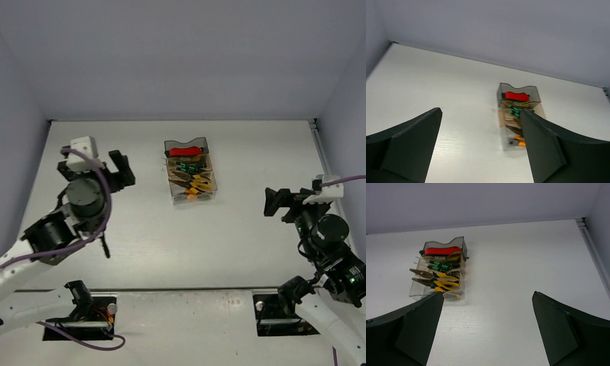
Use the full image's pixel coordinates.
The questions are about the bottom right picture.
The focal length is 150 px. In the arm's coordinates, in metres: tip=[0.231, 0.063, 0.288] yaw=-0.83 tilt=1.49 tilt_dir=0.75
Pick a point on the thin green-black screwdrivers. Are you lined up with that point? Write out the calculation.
Thin green-black screwdrivers: at (440, 265)
Where the gripper would land if lowered vertically: (504, 349)
Offset right in the picture ≈ -0.210 m
Offset up in the picture ≈ 0.268 m
Picture right, in the arm's axes = (cos(yaw), sin(yaw)) = (cos(-0.83), sin(-0.83)) = (0.675, -0.738)
Picture up, in the arm's axes = (-sin(yaw), cos(yaw)) = (0.738, 0.675)
Move = offset right * picture right + offset up * picture up = -0.210 * (0.675, -0.738) + 0.268 * (0.738, 0.675) = (0.056, 0.336) m
Target = tip + move = (0.231, 0.063) + (0.056, 0.336) = (0.287, 0.399) m
Distance to move = sqrt(0.056^2 + 0.336^2) = 0.341 m
Lined up (within 0.02 m)? 0.341 >= 0.02, so no
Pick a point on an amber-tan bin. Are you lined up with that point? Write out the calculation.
Amber-tan bin: at (461, 269)
Where the gripper would land if lowered vertically: (504, 349)
Offset right in the picture ≈ -0.127 m
Offset up in the picture ≈ 0.240 m
Picture right, in the arm's axes = (cos(yaw), sin(yaw)) = (cos(-0.83), sin(-0.83)) = (0.675, -0.738)
Picture up, in the arm's axes = (-sin(yaw), cos(yaw)) = (0.738, 0.675)
Move = offset right * picture right + offset up * picture up = -0.127 * (0.675, -0.738) + 0.240 * (0.738, 0.675) = (0.091, 0.256) m
Target = tip + move = (0.231, 0.063) + (0.091, 0.256) = (0.322, 0.319) m
Distance to move = sqrt(0.091^2 + 0.256^2) = 0.272 m
Lined up (within 0.02 m)? 0.272 >= 0.02, so no
